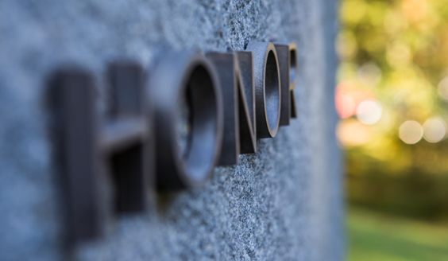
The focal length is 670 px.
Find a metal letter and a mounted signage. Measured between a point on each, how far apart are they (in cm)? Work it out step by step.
Metal letter: pixel (75, 150), depth ~ 40.8 cm
Mounted signage: pixel (165, 123), depth ~ 47.4 cm
Gap across the image ~ 5.2 cm
Depth gap = 47.4 - 40.8 = 6.6 cm
Distance = sqrt(gap across the image**2 + depth gap**2) = sqrt(5.2**2 + 6.6**2) = 8.4 cm
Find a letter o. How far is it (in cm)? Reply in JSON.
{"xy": [195, 114], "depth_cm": 54.8}
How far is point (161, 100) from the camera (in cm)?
47.4
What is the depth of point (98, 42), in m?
0.459
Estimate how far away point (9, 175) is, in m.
0.401
